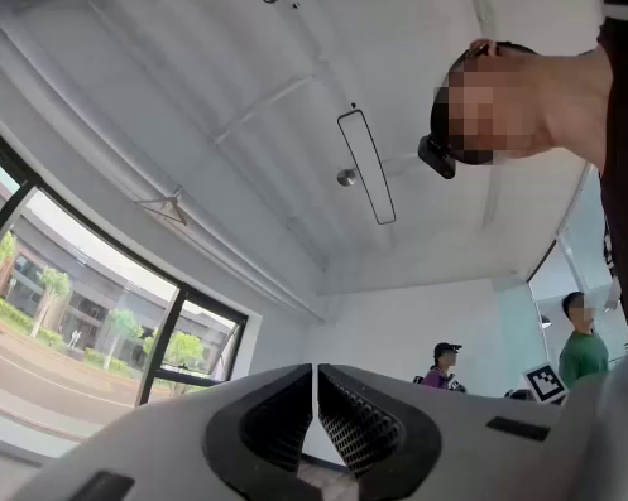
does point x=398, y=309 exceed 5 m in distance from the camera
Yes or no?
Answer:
no
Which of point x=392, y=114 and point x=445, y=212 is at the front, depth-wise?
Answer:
point x=392, y=114
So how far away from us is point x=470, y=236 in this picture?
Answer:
2.45 m
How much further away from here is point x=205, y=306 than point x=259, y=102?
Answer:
0.27 m
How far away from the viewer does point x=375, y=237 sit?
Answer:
2.88 m
